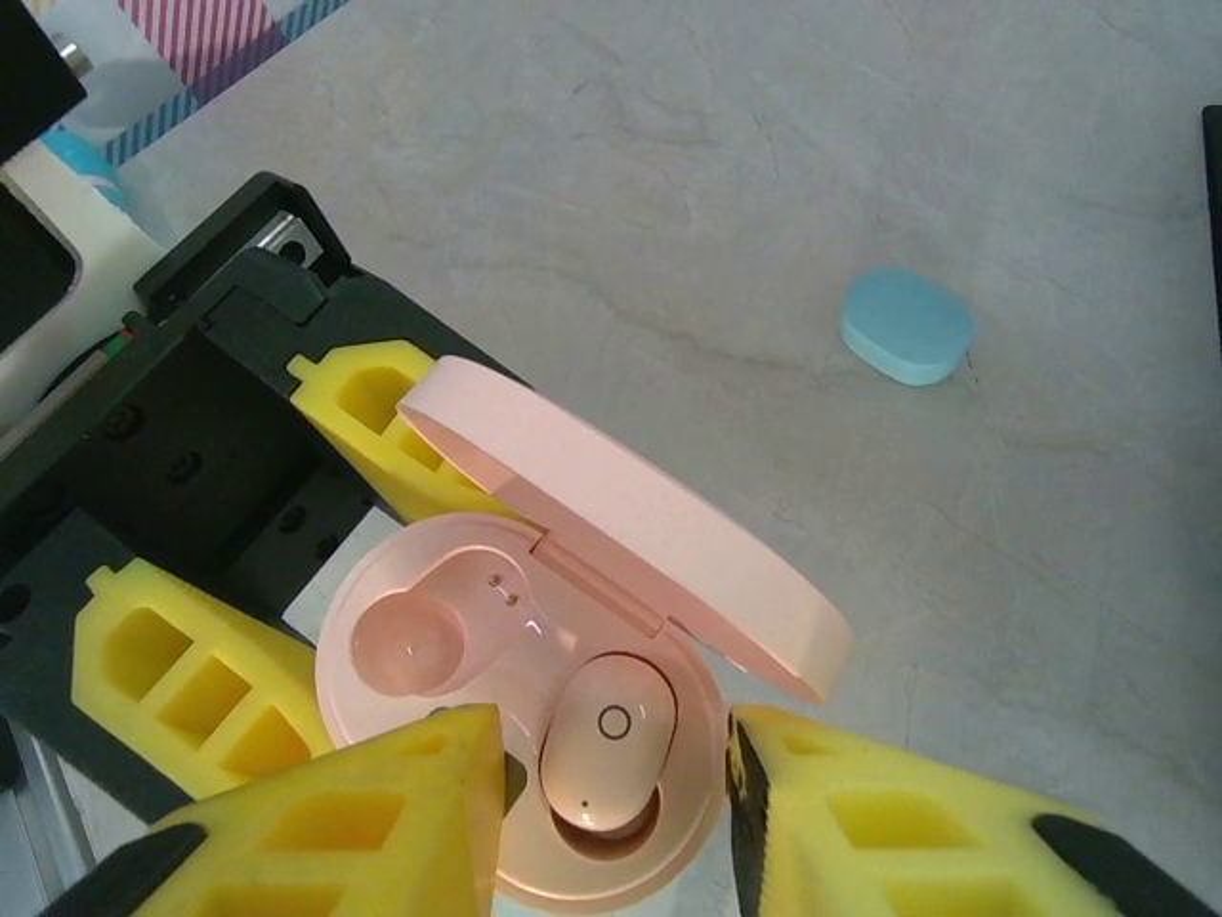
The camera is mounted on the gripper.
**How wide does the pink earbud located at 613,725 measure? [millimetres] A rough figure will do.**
approximately 15 mm

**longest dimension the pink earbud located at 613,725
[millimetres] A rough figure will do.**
approximately 22 mm

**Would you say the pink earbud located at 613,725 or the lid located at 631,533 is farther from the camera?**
the pink earbud

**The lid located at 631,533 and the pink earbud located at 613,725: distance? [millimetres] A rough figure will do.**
approximately 37 mm

